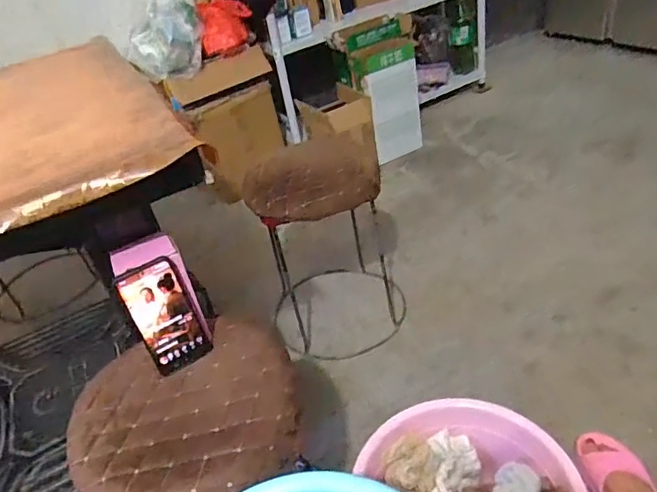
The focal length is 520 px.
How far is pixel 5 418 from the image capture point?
1.138 m

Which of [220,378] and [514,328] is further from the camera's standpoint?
[514,328]

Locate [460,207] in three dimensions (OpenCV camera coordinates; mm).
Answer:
(456, -133, 1790)

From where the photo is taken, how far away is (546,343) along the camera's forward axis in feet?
4.368

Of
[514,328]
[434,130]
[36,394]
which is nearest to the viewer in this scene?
[36,394]

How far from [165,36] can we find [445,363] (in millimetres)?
1327

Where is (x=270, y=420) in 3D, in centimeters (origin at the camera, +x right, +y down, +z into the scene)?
(-7.1, 21.4, 63.5)

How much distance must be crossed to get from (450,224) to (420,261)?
227mm

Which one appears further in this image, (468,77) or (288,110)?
(468,77)

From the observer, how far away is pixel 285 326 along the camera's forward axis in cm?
139.2

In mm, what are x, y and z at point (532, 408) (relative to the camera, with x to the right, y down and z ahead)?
(475, 379, 1210)

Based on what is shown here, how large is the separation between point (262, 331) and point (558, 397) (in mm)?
818

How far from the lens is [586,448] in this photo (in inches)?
37.97

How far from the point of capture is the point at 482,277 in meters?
1.516

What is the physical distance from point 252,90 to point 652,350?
1.536 metres

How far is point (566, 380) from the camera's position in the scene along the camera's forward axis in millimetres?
1243

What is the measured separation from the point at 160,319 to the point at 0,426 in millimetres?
718

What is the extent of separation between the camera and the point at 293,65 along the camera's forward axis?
1972 millimetres

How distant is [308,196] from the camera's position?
1048 mm

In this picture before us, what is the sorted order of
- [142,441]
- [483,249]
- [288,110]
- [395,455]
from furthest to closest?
[288,110], [483,249], [395,455], [142,441]

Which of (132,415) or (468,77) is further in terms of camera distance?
(468,77)

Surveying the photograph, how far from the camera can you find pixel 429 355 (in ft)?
4.322

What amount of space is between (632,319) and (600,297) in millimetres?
92
